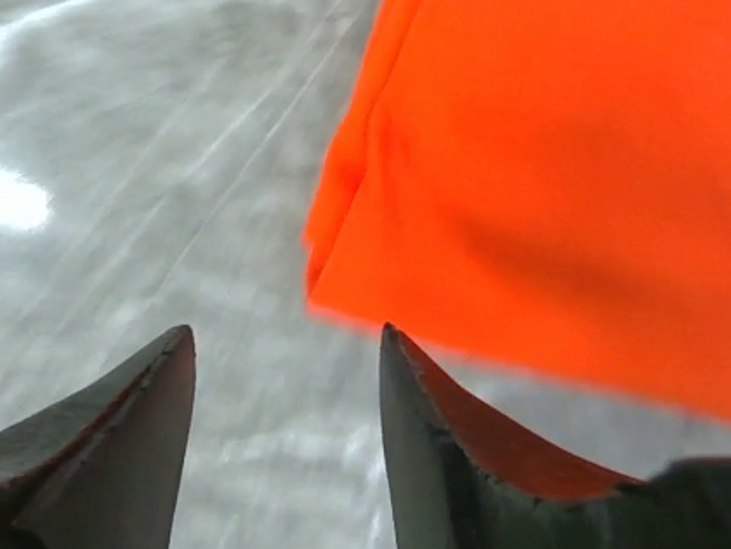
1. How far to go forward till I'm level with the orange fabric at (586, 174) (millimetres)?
85
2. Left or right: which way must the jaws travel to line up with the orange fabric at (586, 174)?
right
